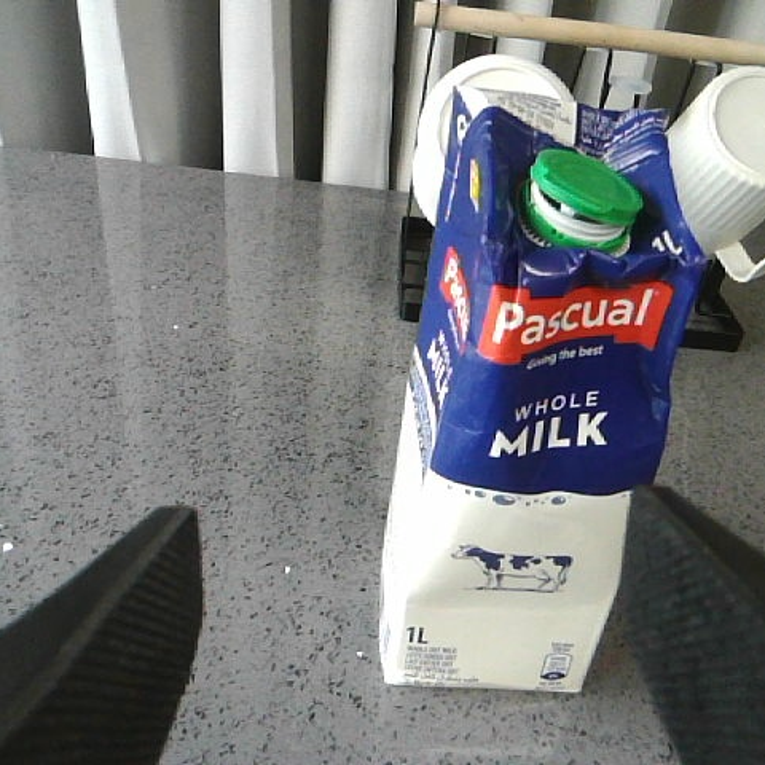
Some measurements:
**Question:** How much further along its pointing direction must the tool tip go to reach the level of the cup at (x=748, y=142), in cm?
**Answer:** 33.1 centimeters

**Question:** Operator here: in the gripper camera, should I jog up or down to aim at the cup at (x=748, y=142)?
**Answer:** up

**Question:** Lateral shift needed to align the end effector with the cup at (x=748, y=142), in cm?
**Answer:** 17.2 centimeters to the right

